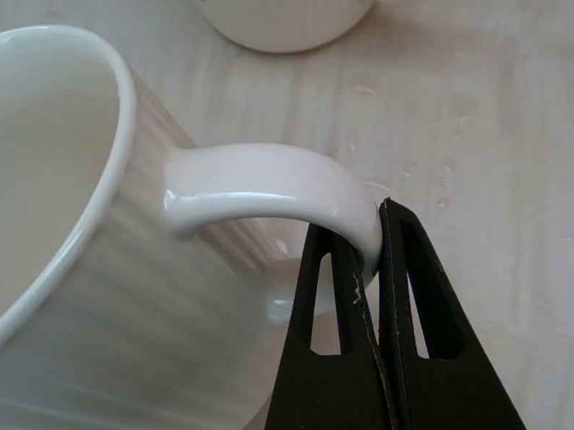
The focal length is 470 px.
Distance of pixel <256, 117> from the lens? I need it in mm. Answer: I'd say 211 millimetres.
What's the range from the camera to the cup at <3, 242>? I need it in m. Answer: Roughly 0.138 metres.
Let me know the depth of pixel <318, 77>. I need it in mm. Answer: Somewhere near 212 millimetres.
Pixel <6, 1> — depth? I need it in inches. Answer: I'd say 10.0 inches.
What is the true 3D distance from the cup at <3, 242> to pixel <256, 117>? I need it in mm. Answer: Somewhere around 111 millimetres.
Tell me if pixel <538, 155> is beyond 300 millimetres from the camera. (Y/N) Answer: N
